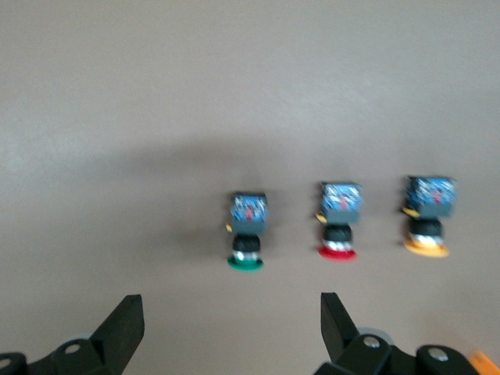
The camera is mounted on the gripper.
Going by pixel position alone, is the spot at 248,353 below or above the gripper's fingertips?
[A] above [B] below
[B] below
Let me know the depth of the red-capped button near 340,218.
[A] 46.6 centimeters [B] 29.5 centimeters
[B] 29.5 centimeters
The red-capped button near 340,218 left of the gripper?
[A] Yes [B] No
[B] No
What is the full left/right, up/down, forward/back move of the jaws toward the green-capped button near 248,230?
Right: 0.8 centimeters / up: 0.2 centimeters / forward: 14.1 centimeters
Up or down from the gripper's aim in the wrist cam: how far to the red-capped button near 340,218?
Up: 1.5 centimeters
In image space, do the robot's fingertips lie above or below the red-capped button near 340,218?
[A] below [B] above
[A] below
